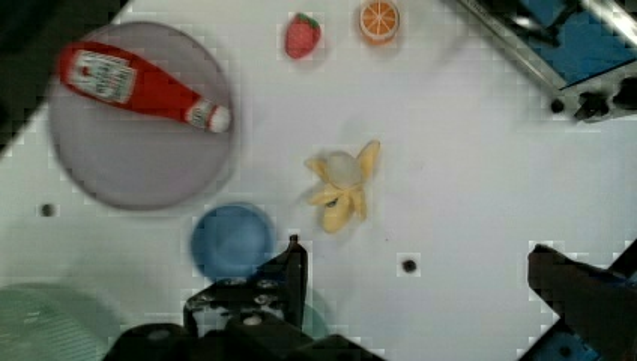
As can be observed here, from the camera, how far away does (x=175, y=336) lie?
0.10 m

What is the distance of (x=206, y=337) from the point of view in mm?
104

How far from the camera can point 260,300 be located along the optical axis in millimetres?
118

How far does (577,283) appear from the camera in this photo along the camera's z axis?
0.14 m

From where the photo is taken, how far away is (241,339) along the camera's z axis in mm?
98

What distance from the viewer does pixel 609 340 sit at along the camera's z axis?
0.404 ft
